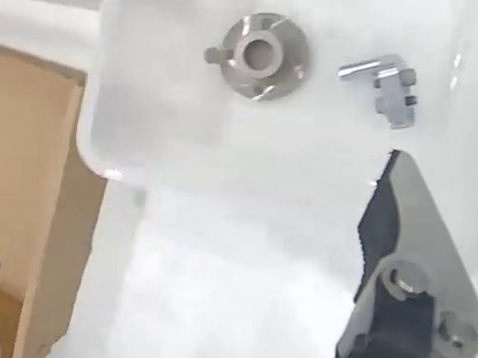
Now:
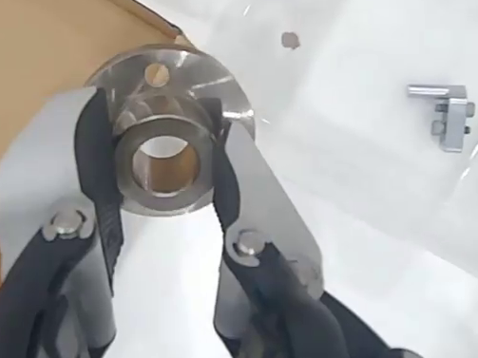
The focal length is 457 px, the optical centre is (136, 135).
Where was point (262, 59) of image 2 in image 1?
[191, 79]
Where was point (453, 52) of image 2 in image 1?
[384, 19]
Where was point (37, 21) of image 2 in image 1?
out of view
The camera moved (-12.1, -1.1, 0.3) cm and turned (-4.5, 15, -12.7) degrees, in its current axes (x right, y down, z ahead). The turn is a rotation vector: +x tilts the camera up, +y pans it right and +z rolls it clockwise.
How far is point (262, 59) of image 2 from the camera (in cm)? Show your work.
In image 1: (191, 79)
Lens distortion: small
Without the rotation = (191, 79) rotated by (4.5, -15, 12.7) degrees = (87, 43)
Disparity in x = 87 - 262 = -175 px
Pixels from centre = 87 - 136 = -49 px
Depth = (focal length * move right - pixels from centre * move ahead) / disparity = (457 * (-12.1) - (-49) * 0.3) / (-175) = (-5529.7 - (-14.7)) / (-175) = -5515 / (-175) = 31.5 cm
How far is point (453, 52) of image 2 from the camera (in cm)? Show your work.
In image 1: (384, 19)
Lens distortion: too large to triangulate
Estimated depth ≈ 29.7 cm
